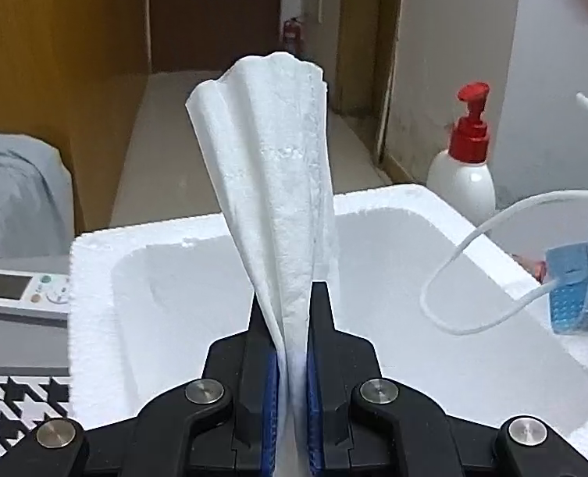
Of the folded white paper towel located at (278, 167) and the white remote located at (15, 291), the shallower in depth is the folded white paper towel.
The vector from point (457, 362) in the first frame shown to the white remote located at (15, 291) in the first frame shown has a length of 34.8 centimetres.
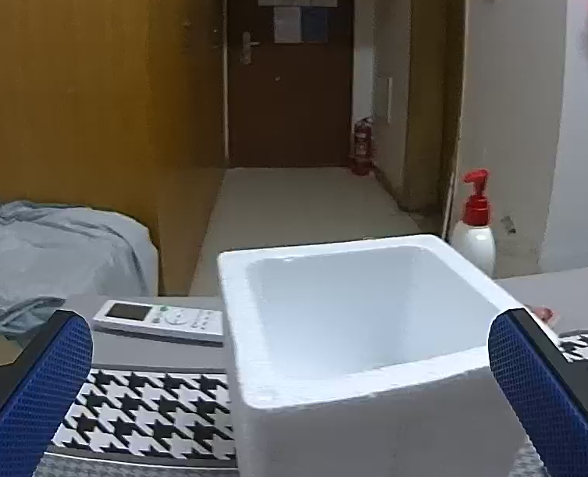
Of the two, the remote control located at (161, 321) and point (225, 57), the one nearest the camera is the remote control located at (161, 321).
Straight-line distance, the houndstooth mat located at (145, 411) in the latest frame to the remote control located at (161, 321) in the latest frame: 13.2 centimetres.
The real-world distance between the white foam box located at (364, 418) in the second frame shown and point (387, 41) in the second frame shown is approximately 336.9 centimetres.
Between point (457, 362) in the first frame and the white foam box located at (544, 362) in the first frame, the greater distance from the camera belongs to point (457, 362) in the first frame.
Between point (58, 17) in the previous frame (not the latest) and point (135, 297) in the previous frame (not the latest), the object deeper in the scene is point (58, 17) in the previous frame (not the latest).
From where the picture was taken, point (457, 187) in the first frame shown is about 30.6 centimetres away.
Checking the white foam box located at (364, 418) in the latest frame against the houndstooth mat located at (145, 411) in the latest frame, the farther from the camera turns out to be the houndstooth mat.
